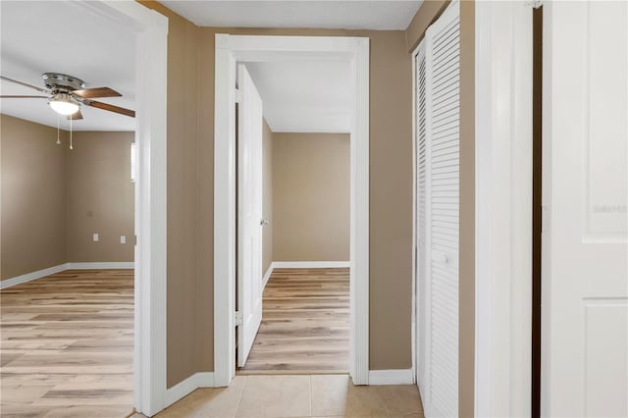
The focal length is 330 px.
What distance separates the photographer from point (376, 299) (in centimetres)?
209

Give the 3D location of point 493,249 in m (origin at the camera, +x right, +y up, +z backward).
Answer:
(0.61, -0.14, -1.13)

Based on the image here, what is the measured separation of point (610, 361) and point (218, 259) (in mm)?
1841

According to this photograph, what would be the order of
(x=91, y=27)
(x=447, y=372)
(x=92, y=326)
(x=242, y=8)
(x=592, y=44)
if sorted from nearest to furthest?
(x=592, y=44)
(x=447, y=372)
(x=242, y=8)
(x=91, y=27)
(x=92, y=326)

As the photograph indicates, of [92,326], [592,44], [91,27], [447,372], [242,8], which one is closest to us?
[592,44]

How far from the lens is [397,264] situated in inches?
82.4

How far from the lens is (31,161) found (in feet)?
15.8

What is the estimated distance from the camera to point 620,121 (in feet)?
3.66

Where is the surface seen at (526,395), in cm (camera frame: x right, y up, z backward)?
(73, -64, -114)

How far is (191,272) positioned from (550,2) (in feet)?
6.79

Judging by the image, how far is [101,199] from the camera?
5.47 m

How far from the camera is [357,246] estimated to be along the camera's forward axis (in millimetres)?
2072

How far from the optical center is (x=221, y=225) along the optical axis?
2035mm

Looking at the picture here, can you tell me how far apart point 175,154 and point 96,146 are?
456cm

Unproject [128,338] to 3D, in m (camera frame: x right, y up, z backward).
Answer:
(-1.58, -1.09, -2.82)

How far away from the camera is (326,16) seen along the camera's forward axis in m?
1.91

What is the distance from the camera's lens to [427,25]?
1728mm

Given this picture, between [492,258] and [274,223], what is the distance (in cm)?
468

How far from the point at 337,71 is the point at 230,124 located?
4.22ft

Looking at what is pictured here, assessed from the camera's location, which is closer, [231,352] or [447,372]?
[447,372]

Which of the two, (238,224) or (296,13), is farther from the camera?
(238,224)

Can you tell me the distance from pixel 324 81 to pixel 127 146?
3988mm
